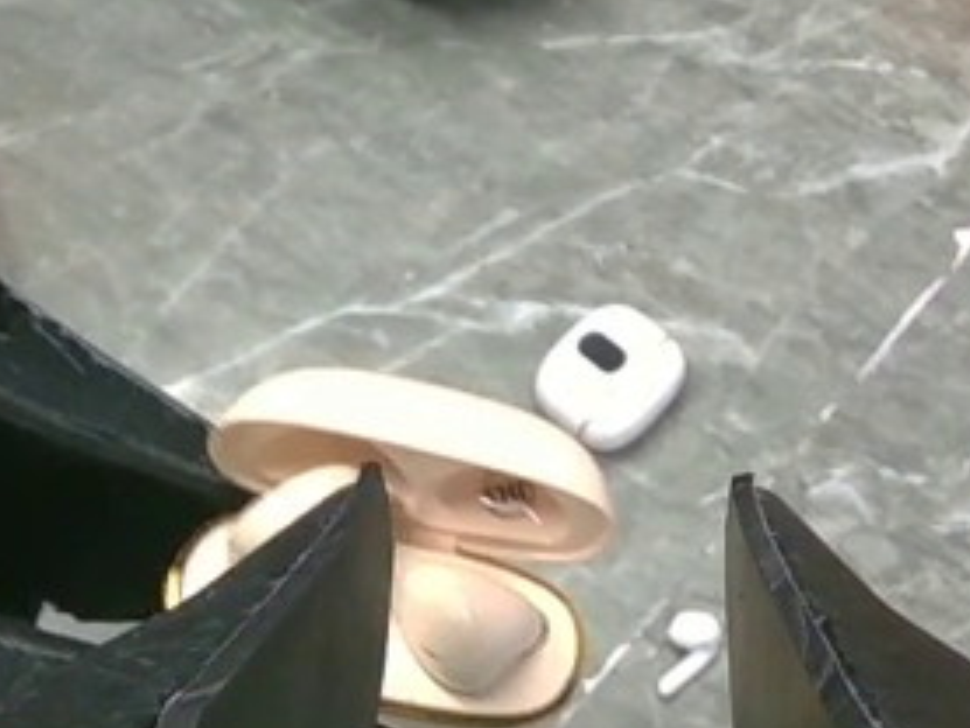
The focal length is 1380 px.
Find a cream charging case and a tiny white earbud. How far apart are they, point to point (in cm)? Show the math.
Cream charging case: pixel (492, 488), depth ≈ 17.6 cm
Tiny white earbud: pixel (470, 628), depth ≈ 17.1 cm
Gap across the image ≈ 1.7 cm
Depth gap = 17.6 - 17.1 = 0.5 cm
Straight-line distance = √(gap across the image² + depth gap²) = √(1.7² + 0.5²) = 1.8 cm
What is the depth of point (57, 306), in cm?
51.4
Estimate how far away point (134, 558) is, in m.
0.203
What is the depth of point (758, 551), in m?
0.123
